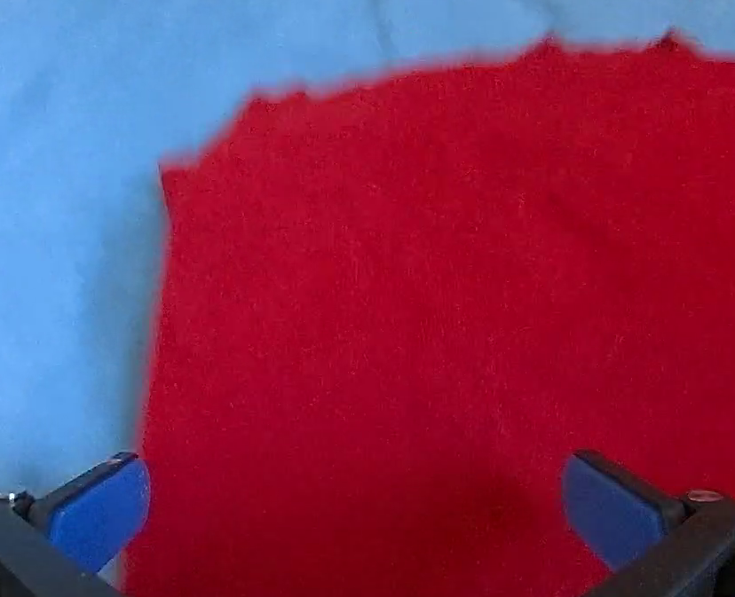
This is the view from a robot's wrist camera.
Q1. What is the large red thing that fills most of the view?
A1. It is a piece of red cloth, possibly a garment.

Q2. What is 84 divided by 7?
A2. 84 divided by 7 is 12.

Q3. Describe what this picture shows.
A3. A red piece of cloth lies on a light blue surface, with two blue-padded gripper fingers at the lower left and right.

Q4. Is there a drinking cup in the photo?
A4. No, there is no drinking cup in the photo.

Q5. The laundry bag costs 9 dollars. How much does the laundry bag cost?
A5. 9 dollars

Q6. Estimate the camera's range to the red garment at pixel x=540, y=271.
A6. around 21.2 cm

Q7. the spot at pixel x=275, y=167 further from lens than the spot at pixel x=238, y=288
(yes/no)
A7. yes

